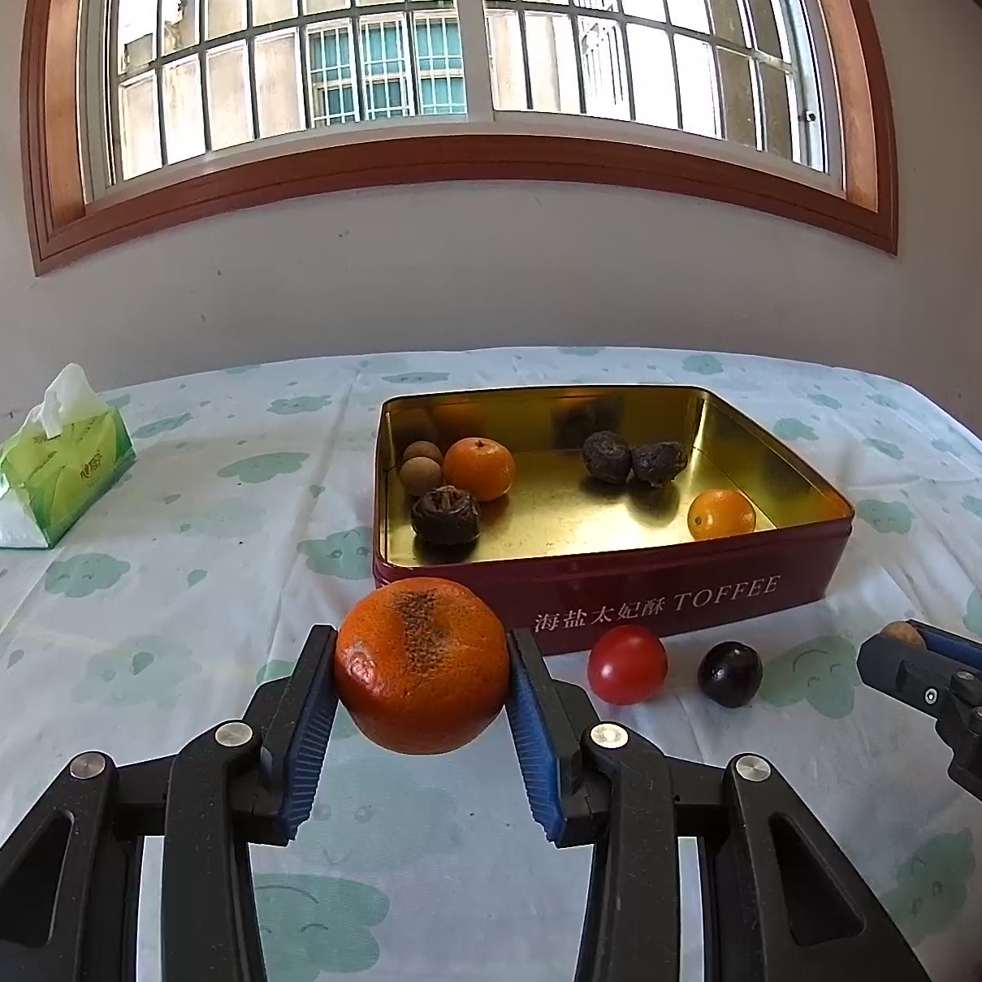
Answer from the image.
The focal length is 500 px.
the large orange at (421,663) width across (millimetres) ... 38
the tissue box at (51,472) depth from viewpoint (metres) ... 0.290
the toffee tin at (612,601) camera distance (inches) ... 7.3
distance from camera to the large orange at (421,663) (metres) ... 0.100
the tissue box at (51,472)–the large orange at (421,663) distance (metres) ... 0.333
